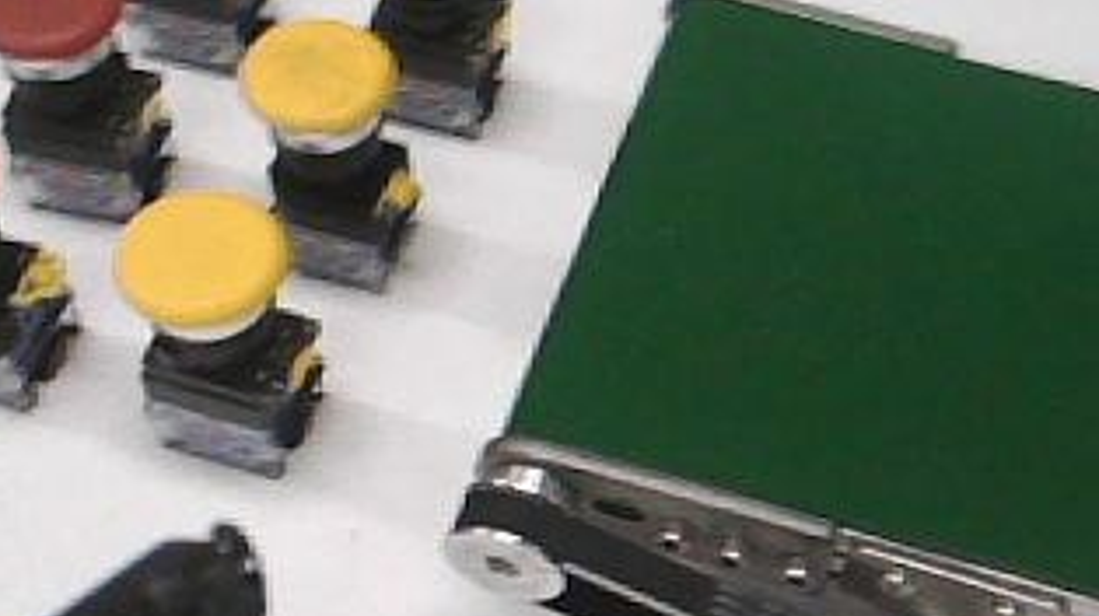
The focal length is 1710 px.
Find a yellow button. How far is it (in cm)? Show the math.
Pixel: (197, 253)
Edge pixels: (117, 262), (288, 262)
Apparent size = 288 - 117 = 171 px
Actual size: about 3.7 cm
Distance from the camera = focal length * actual size / apparent size = 1710 * 3.7 / 171 = 37.0 cm
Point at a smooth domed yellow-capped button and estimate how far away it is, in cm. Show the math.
Pixel: (316, 71)
Edge pixels: (239, 75), (397, 75)
Apparent size = 397 - 239 = 158 px
Actual size: about 3.8 cm
Distance from the camera = focal length * actual size / apparent size = 1710 * 3.8 / 158 = 41.1 cm
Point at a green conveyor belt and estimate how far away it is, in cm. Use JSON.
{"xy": [1062, 334], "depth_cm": 40.9}
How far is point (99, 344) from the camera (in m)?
0.460
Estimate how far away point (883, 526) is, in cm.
37.3
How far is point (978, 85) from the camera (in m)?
0.454
